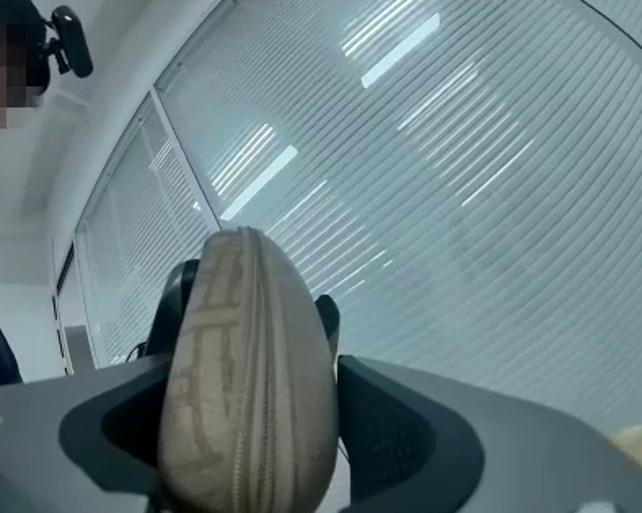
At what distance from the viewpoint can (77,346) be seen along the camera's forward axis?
136.0 cm

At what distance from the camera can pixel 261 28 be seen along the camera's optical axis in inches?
23.48

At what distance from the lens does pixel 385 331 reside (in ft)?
1.454

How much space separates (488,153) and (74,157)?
2416mm

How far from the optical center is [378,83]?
0.458m

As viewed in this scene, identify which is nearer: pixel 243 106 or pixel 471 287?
pixel 471 287

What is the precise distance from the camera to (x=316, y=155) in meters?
0.509

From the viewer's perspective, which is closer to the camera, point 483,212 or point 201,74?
point 483,212

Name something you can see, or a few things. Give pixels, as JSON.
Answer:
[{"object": "case", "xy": [250, 409]}]

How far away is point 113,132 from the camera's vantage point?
2.974 feet

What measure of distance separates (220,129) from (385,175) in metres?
0.505

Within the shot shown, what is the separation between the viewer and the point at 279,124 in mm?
551

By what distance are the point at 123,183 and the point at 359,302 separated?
1.152 metres

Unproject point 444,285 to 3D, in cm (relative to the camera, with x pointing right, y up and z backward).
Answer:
(20.8, -5.1, -41.0)

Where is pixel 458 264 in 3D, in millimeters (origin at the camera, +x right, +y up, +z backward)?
(231, -16, -403)

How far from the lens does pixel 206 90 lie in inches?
26.64

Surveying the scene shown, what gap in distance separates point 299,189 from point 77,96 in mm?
2197
